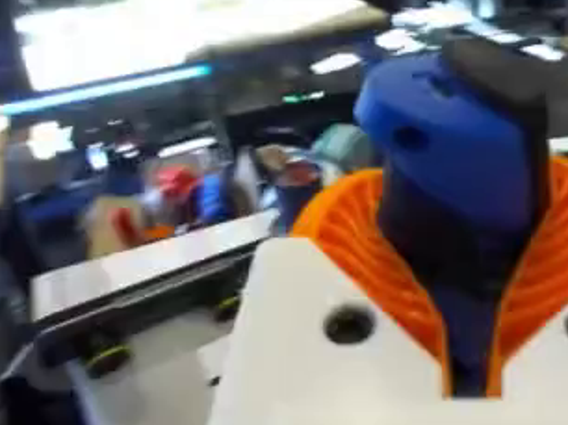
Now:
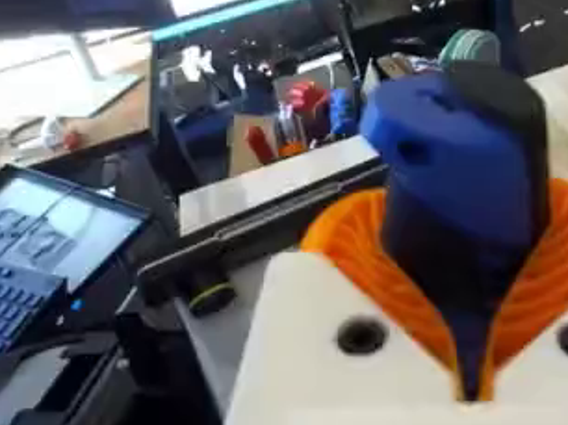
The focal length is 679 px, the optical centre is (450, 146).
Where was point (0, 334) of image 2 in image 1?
out of view
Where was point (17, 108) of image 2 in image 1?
out of view
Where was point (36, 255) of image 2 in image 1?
out of view
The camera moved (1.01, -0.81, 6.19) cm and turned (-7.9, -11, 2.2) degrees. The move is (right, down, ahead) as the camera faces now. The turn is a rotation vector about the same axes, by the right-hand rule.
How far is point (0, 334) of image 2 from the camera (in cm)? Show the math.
In image 1: out of view, so can't triangulate
Depth: about 73.0 cm
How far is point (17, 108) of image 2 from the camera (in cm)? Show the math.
In image 1: out of view, so can't triangulate
Depth: about 153.4 cm
